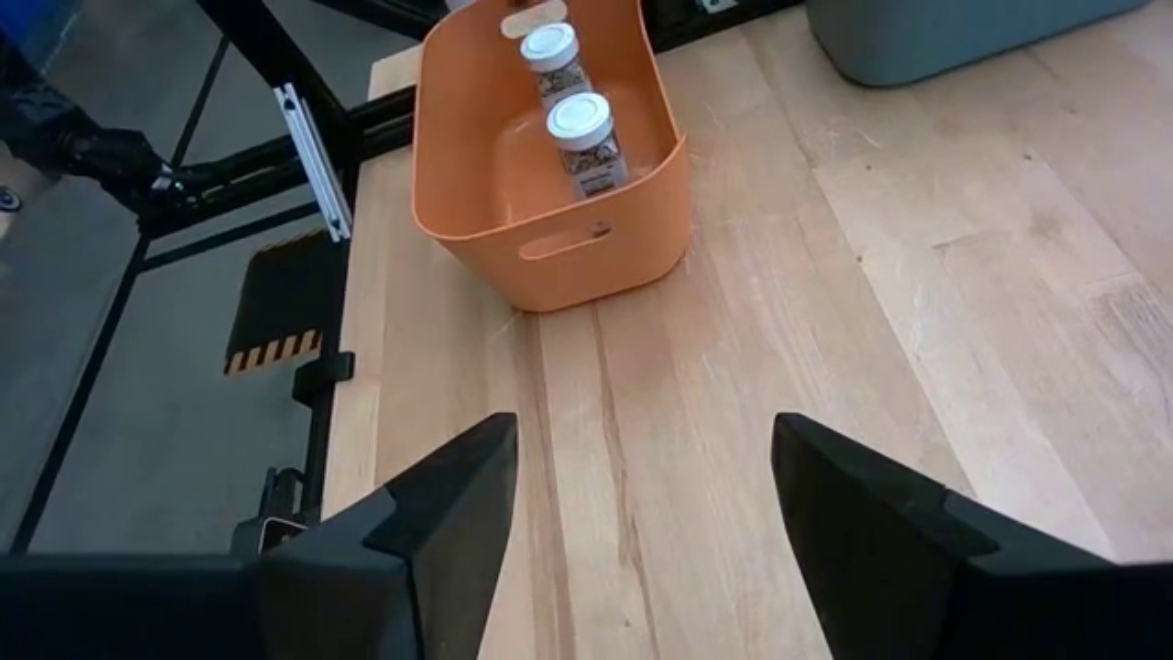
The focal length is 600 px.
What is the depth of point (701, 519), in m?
0.353
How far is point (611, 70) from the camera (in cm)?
55.2
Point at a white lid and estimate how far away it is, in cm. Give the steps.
Location: (547, 44)
Opposite edges: (522, 56), (576, 38)
Apparent size = √((576 - 522)² + (56 - 38)²) = 57 px
Actual size ≈ 4.2 cm
Distance from the camera = focal length · actual size / apparent size = 600 · 4.2 / 57 = 44.2 cm
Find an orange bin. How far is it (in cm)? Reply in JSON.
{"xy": [482, 99], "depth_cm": 55.3}
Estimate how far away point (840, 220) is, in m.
0.428
